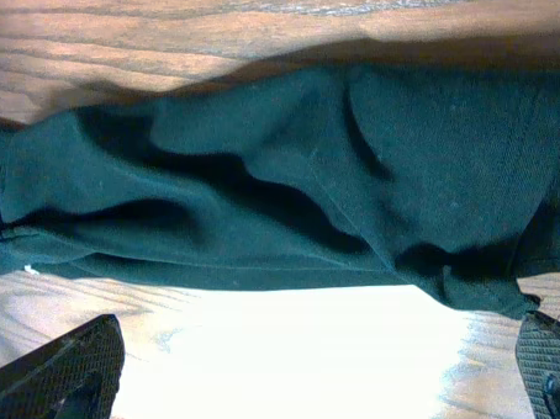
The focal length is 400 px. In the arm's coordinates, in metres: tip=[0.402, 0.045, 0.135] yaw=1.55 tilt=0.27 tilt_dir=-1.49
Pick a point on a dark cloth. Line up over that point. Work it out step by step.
Dark cloth: at (363, 175)
Where the gripper would land: (380, 171)
Offset right in the picture ≈ -0.008 m
Offset up in the picture ≈ -0.001 m
Picture right, in the arm's axes = (cos(yaw), sin(yaw)) = (cos(1.55), sin(1.55)) = (0.021, 1.000)
Picture up, in the arm's axes = (-sin(yaw), cos(yaw)) = (-1.000, 0.021)
Move = offset right × picture right + offset up × picture up = -0.008 × (0.021, 1.000) + (-0.001) × (-1.000, 0.021) = (0.001, -0.008) m
New position = tip + move = (0.402, 0.045) + (0.001, -0.008) = (0.403, 0.037) m
Length of the move = √(0.001² + (-0.008)²) = 0.008 m
Lined up to begin with (within 0.02 m)? 0.008 < 0.02, so yes
